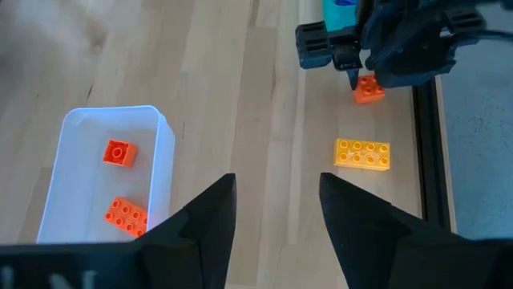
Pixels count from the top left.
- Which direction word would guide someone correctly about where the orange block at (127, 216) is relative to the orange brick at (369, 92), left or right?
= left
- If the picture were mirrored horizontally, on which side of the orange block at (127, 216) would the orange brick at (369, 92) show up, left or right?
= left
